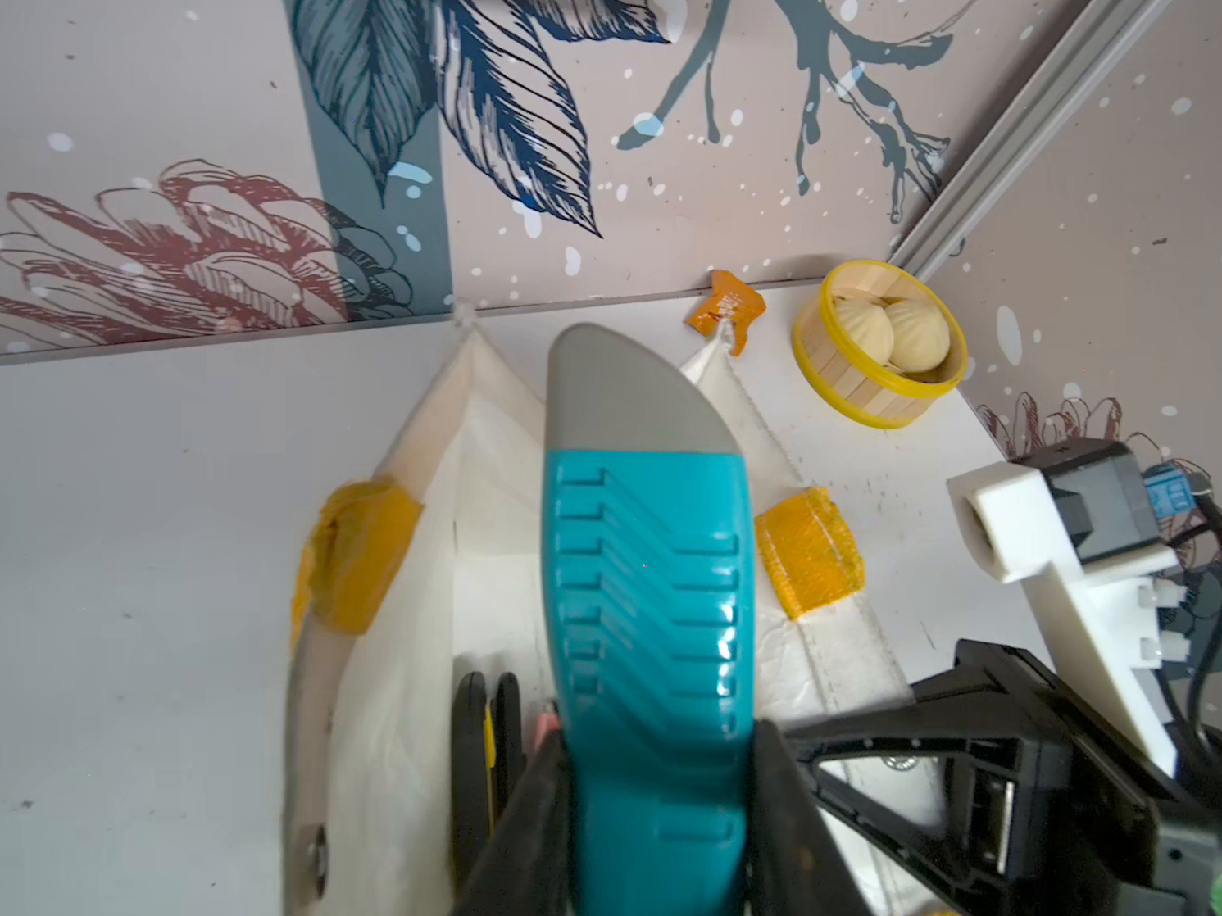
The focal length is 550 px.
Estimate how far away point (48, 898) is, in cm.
25.4
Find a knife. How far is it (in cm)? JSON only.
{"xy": [651, 619], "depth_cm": 8.0}
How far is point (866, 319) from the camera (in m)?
0.532
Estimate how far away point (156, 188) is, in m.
0.355
